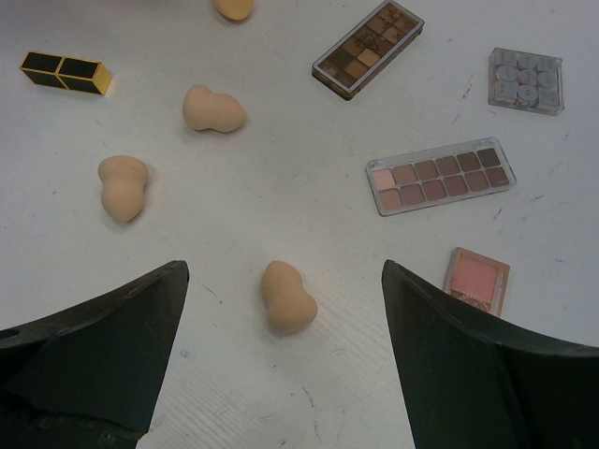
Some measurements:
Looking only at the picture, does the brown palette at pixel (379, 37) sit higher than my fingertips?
Yes.
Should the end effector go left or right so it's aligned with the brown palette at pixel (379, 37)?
Right.
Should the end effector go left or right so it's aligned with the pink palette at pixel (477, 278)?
Right.
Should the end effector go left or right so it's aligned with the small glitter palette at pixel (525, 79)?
Right.
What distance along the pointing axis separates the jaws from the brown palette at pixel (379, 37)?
Roughly 32.0cm.
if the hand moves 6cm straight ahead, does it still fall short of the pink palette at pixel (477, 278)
Yes.
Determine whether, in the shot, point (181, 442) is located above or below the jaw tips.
Below.
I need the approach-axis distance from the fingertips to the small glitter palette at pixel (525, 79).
Roughly 27.3cm.
